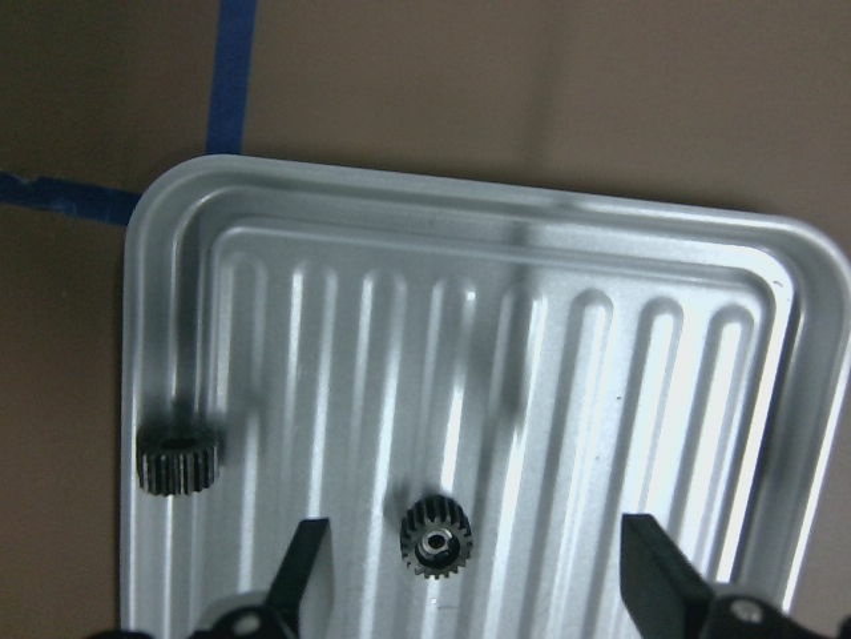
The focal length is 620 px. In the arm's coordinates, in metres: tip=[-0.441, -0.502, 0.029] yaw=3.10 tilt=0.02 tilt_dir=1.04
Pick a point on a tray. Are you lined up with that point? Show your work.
Tray: pixel (664, 280)
Spot straight below the gripper: (467, 490)
Offset right in the picture ≈ 0.057 m
Offset up in the picture ≈ 0.065 m
Picture right, in the arm's axes = (cos(yaw), sin(yaw)) = (cos(3.10), sin(3.10)) = (-0.999, 0.042)
Picture up, in the arm's axes = (-sin(yaw), cos(yaw)) = (-0.042, -0.999)
Move = offset right × picture right + offset up × picture up = 0.057 × (-0.999, 0.042) + 0.065 × (-0.042, -0.999) = (-0.060, -0.063) m
Target = tip + move = (-0.441, -0.502) + (-0.060, -0.063) = (-0.501, -0.565) m
Distance to move = √((-0.060)² + (-0.063)²) = 0.087 m
Lined up (within 0.02 m)? 0.087 ≥ 0.02, so no
